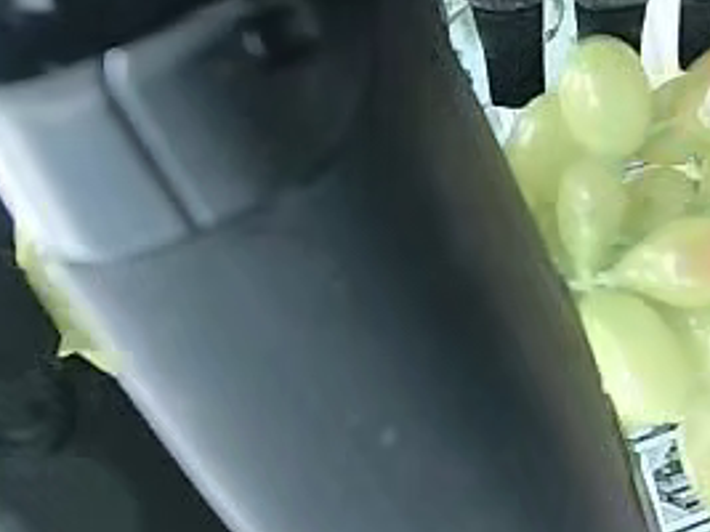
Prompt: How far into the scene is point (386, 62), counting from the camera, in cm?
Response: It's about 6.1 centimetres away.

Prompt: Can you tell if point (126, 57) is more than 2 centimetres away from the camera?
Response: Yes

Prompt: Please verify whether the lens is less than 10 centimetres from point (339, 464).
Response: Yes

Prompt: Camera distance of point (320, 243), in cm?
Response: Its depth is about 6.2 centimetres.

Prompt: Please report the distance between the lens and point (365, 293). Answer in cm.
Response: I'd estimate 6.5 centimetres.

